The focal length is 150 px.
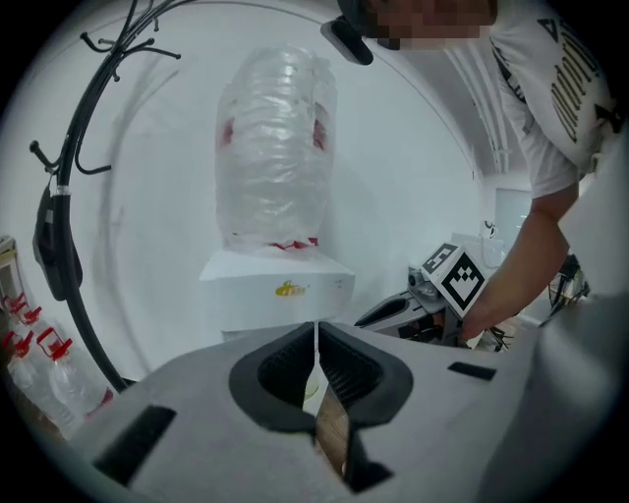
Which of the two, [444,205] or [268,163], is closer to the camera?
[268,163]

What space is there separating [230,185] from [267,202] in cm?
7.6

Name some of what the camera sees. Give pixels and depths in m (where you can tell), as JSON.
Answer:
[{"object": "large bottle", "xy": [275, 147], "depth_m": 0.232}, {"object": "white water dispenser", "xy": [277, 286]}]

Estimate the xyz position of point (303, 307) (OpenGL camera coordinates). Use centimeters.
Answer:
(-2.2, -10.5, -26.7)

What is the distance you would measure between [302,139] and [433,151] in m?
1.332

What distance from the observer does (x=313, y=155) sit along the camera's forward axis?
10.74 inches

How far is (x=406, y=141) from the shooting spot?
28.93 inches

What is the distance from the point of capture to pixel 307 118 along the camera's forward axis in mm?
235

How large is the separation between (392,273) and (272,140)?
0.863 metres

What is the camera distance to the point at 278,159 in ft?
0.801

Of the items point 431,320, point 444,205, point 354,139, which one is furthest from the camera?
point 444,205

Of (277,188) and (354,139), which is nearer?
(277,188)

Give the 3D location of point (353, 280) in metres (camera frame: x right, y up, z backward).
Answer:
(0.082, -0.063, -0.308)

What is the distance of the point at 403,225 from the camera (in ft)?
2.618

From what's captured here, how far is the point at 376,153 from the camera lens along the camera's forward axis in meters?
0.650

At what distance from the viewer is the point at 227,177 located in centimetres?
22.7

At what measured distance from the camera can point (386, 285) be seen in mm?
809

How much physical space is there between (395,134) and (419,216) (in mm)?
546
